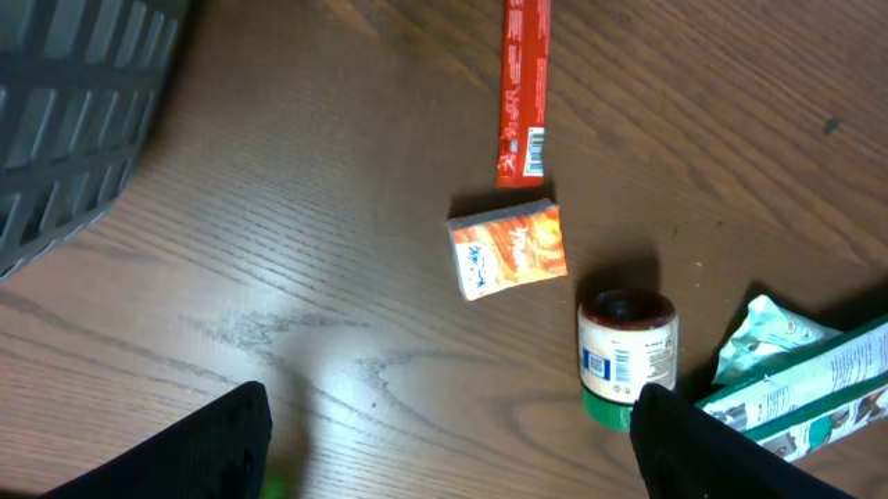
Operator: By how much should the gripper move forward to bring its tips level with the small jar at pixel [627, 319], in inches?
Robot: 7.1 inches
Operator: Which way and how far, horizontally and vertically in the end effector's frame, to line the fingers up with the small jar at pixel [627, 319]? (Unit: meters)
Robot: Right: 0.122 meters, down: 0.103 meters
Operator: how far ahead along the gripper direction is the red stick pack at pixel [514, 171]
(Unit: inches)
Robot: 8.9 inches
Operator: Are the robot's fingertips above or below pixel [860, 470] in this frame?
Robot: Above
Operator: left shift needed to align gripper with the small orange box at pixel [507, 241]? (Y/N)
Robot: N
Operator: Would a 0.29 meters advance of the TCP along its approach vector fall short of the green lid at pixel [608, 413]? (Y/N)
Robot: N
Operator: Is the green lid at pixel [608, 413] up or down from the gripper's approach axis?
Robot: Down
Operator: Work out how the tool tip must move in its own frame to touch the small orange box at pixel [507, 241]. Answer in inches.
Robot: Right: 1.5 inches, down: 2.1 inches, forward: 7.7 inches
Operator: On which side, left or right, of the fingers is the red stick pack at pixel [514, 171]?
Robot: Right
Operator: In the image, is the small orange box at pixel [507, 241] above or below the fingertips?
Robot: Above
